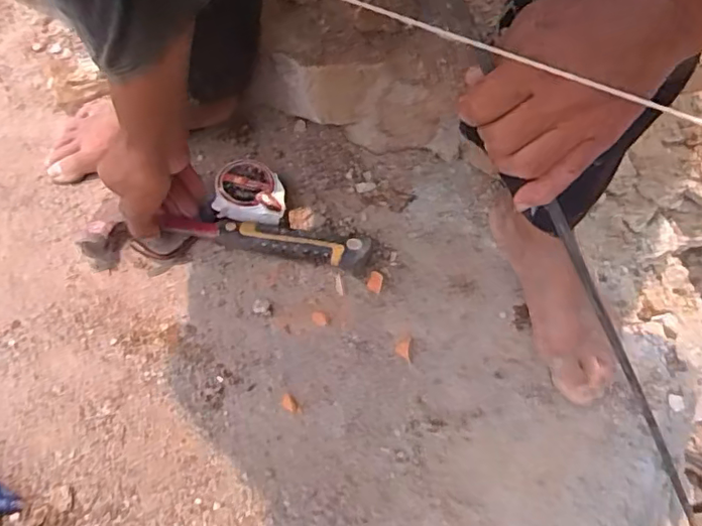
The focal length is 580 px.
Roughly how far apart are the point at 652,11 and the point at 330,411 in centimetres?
38.3

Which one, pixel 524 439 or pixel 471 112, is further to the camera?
pixel 524 439

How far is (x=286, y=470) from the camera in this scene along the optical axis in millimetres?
485

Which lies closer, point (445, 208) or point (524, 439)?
point (524, 439)

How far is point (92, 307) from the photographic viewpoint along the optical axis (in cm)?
54.1

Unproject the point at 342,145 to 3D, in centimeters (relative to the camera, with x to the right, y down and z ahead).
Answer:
(-1.0, -13.7, 65.5)

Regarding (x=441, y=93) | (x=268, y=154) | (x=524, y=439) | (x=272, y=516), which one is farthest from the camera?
(x=268, y=154)

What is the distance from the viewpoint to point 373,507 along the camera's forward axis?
0.48 m

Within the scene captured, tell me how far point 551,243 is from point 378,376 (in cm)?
20.2

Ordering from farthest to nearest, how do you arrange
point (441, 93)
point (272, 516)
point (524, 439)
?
point (441, 93)
point (524, 439)
point (272, 516)

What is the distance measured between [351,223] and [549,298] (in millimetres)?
212

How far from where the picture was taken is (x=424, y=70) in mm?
585

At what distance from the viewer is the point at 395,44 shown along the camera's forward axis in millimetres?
580

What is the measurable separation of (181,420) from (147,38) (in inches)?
12.00

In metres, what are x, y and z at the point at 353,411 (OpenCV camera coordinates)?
(0.002, 0.130, 0.520)

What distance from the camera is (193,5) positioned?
373 mm

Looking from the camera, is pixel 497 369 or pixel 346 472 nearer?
pixel 346 472

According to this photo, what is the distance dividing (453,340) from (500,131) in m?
0.28

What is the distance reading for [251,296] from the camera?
0.57 metres

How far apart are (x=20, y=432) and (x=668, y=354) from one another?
23.61 inches

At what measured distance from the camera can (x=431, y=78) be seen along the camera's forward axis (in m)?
0.59

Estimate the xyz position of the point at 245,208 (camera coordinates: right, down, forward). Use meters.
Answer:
(-0.107, -0.057, 0.580)

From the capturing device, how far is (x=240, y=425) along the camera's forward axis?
1.634 feet
